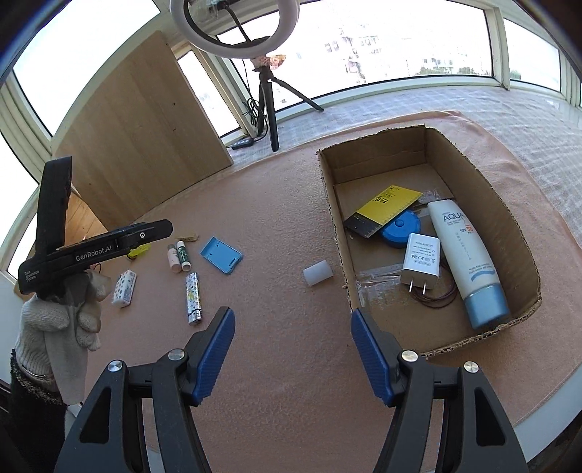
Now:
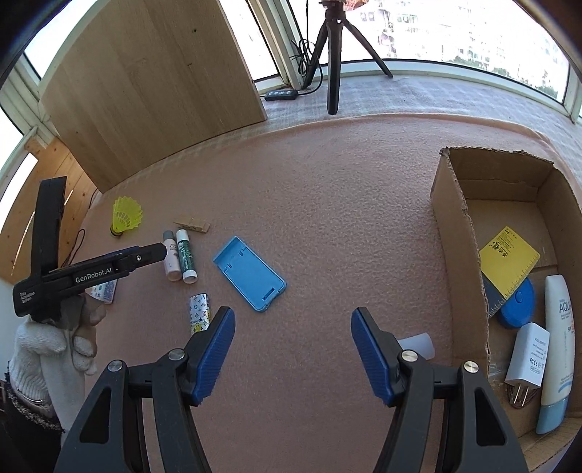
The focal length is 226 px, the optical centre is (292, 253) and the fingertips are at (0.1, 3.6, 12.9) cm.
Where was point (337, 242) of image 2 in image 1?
[271, 226]
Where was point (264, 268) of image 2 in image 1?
[230, 249]
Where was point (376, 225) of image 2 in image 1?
[294, 211]
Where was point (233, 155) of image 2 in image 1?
[210, 190]
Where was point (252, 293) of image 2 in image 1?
[223, 264]
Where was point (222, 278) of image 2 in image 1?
[206, 261]
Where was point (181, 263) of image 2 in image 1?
[180, 259]
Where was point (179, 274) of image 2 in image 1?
[179, 267]
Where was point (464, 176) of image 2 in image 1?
[345, 164]
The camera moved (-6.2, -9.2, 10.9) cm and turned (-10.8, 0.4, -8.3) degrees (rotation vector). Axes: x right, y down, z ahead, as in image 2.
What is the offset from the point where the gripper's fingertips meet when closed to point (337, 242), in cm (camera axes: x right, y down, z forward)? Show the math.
In image 1: (271, 226)
Lens distortion: small
Corrected for the turn = (271, 226) rotated by (10.8, -0.4, 8.3) degrees = (276, 178)
Parallax in y = 178 - 242 = -64 px
Pixels from centre = 178 - 253 = -75 px
Depth = (focal length * move down - pixels from centre * move ahead) / parallax = (226 * (-9.2) - (-75) * 10.9) / (-64) = (-2079.2 - (-817.5)) / (-64) = -1261.7 / (-64) = 19.7 cm
Right of the camera = (x - centre x) * depth / focal length = (337 - 292) * 19.7 / 226 = 3.9 cm
Down from the camera = (y - centre y) * depth / focal length = (242 - 253) * 19.7 / 226 = -1.0 cm
From the fingertips = (right, down, depth) - fingertips = (3.9, -1.0, 19.7) - (0.1, 3.6, 12.9) = (3.8, -4.6, 6.8) cm
If I closed now, would that point be between the fingertips? no
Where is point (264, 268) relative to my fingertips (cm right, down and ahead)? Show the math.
In image 1: (230, 249)
Lens distortion: small
Corrected for the turn = (230, 249) rotated by (10.8, -0.4, 8.3) degrees = (231, 196)
Parallax in y = 196 - 268 = -72 px
Pixels from centre = 196 - 253 = -57 px
Depth = (focal length * move down - pixels from centre * move ahead) / parallax = (226 * (-9.2) - (-57) * 10.9) / (-72) = (-2079.2 - (-621.3)) / (-72) = -1457.9 / (-72) = 20.2 cm
Right of the camera = (x - centre x) * depth / focal length = (264 - 292) * 20.2 / 226 = -2.5 cm
Down from the camera = (y - centre y) * depth / focal length = (268 - 253) * 20.2 / 226 = 1.3 cm
From the fingertips = (right, down, depth) - fingertips = (-2.5, 1.3, 20.2) - (0.1, 3.6, 12.9) = (-2.6, -2.3, 7.3) cm
If I closed now, would that point be between the fingertips? no
